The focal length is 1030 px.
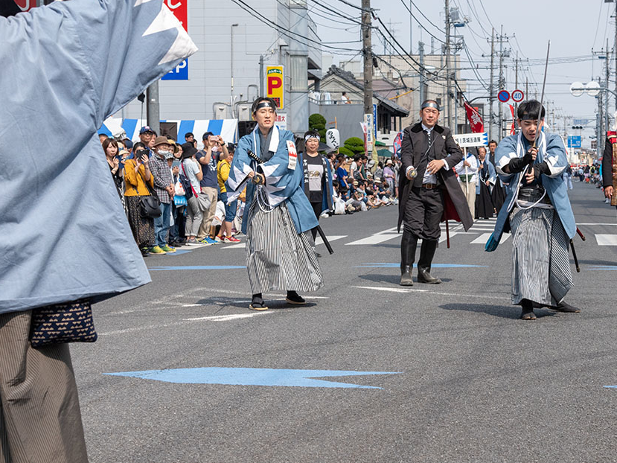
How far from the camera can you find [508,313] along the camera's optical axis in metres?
8.75

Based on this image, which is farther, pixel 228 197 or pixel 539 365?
pixel 228 197

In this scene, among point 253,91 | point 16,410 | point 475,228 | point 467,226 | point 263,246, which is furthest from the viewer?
point 253,91

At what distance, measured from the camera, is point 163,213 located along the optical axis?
15.9 meters

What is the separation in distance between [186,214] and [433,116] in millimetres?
7453

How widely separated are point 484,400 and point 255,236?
13.2 ft

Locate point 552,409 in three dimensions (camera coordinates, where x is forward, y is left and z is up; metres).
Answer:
(5.16, -1.22, -0.89)

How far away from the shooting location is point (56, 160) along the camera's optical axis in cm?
305

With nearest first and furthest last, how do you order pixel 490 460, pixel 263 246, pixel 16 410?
pixel 16 410 → pixel 490 460 → pixel 263 246

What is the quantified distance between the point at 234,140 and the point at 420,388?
24.3m

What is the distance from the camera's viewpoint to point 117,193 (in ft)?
10.7

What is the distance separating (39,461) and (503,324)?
221 inches

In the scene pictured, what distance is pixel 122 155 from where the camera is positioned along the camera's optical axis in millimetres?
15732

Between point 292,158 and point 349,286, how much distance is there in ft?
6.88

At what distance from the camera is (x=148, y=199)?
1461 centimetres

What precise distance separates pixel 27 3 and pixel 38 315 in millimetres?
25468

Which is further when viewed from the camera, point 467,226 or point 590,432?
point 467,226

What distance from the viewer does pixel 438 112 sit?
1090 centimetres

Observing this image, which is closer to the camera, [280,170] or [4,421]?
[4,421]

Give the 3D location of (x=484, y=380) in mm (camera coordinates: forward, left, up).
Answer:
(5882, -1001, -850)

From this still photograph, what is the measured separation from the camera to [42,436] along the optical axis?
2.99 m

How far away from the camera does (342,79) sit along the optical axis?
3131 inches

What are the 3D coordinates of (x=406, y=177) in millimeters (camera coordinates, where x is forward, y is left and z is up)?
(11052, -1054, 579)
